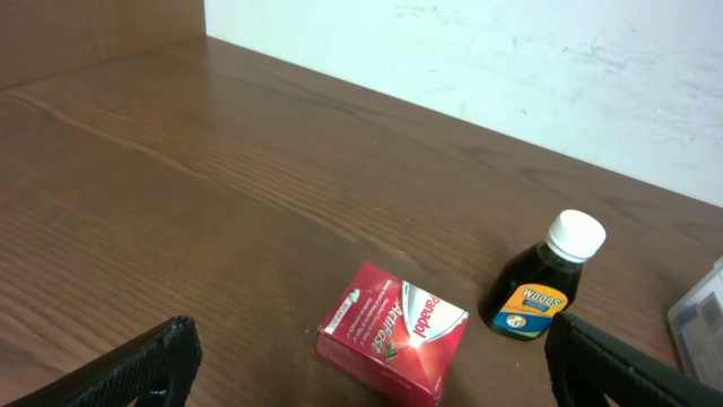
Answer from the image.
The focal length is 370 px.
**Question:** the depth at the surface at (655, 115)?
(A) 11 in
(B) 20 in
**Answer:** B

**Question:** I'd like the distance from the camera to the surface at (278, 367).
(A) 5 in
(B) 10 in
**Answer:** B

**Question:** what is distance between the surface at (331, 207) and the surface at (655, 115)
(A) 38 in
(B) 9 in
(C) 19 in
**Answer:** C

